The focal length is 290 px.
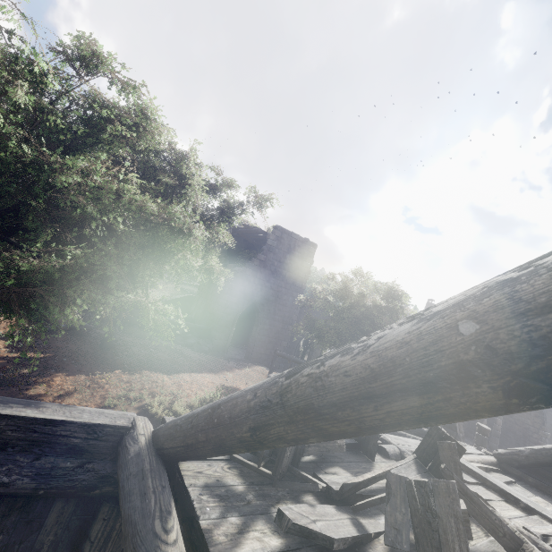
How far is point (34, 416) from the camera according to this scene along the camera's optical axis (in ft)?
9.64

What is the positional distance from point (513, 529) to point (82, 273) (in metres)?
6.73

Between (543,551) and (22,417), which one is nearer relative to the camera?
(22,417)

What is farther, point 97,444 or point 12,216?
point 12,216

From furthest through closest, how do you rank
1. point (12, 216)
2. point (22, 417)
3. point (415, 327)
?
1. point (12, 216)
2. point (22, 417)
3. point (415, 327)

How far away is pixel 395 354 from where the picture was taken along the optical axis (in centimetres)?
107

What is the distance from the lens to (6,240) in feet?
14.7

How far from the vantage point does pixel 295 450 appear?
371cm

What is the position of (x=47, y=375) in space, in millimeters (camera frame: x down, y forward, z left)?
(2802, 8137, 6426)

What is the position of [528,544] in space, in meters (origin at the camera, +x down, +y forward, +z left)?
(3.07, 3.26, -2.89)

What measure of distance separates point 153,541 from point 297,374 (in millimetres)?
1707

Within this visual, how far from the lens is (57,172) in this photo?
12.7ft

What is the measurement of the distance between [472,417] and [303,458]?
13.2ft

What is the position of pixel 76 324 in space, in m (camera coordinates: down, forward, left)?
(0.62, 3.66, 2.53)

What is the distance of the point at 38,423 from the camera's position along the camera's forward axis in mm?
2951

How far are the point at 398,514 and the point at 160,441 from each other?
2.43 m

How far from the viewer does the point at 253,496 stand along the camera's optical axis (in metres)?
3.04

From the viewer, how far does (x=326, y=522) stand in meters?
2.67

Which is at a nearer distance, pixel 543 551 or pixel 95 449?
pixel 95 449

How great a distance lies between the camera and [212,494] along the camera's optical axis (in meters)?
2.88

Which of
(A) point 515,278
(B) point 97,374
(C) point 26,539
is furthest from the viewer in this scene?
(B) point 97,374

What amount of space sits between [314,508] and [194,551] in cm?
114

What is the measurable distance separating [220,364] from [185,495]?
12.2m
